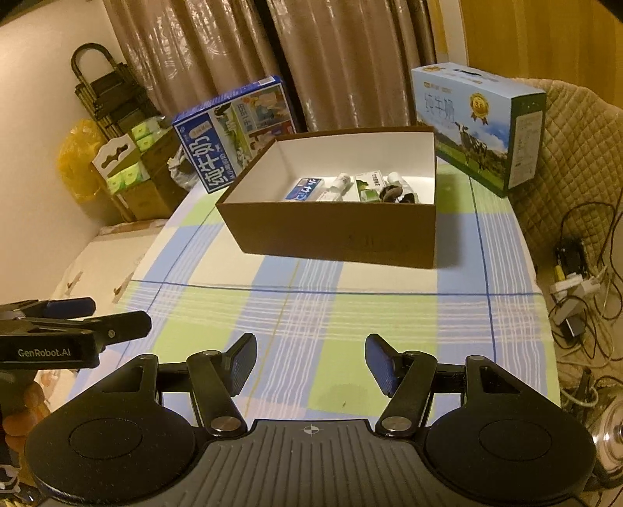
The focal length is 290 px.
which is deeper the white bottle located at x=338, y=185 or the light blue milk gift box located at x=478, y=124
white bottle
need distance the white bottle located at x=338, y=185 to the light blue milk gift box located at x=478, y=124
I need it in centimeters. Number only.
30.7
Is the point at x=323, y=269 located more distant from the camera compared to the point at x=379, y=410? True or false?
true
So how far is the point at x=454, y=216 from the point at x=427, y=376? I need it in centimeters. Number only.
46.0
Which is closer to where the photo was taken from, the point at x=172, y=373 or the point at x=454, y=216?
point at x=172, y=373
How far apart, point to point, are the point at x=379, y=410 and the point at x=256, y=364? I need it in centimeters. Number only.
17.6
Depth of the point at x=427, y=376 from the viewer? I need it in centimeters. Number only.
7.8
